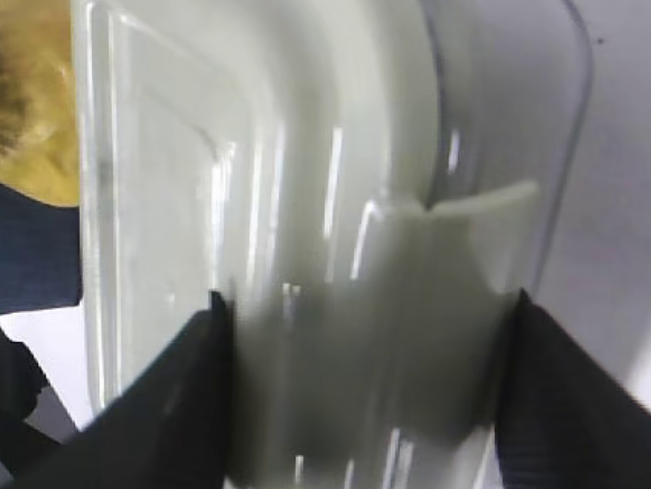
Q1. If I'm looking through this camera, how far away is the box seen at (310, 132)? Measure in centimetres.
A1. Roughly 8.4 cm from the viewpoint.

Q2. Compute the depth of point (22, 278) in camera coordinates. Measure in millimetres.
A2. 377 mm from the camera.

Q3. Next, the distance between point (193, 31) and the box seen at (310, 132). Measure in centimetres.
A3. Somewhere around 2.5 cm.

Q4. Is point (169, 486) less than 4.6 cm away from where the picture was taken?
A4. No.

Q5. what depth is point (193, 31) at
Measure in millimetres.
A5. Roughly 96 mm from the viewpoint.

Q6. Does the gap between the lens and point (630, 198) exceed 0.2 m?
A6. No.

